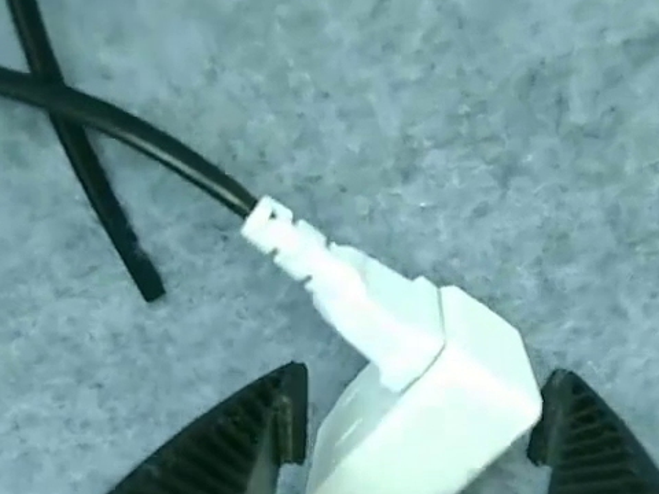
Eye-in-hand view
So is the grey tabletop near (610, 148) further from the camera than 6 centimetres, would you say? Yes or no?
Yes.
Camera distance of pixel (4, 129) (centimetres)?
12.4 centimetres.
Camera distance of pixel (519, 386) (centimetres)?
9.9 centimetres.
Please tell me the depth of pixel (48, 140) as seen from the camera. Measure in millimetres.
124 millimetres.
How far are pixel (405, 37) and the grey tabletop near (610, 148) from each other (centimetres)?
4.3 centimetres.
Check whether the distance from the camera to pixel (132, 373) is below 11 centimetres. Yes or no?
No.
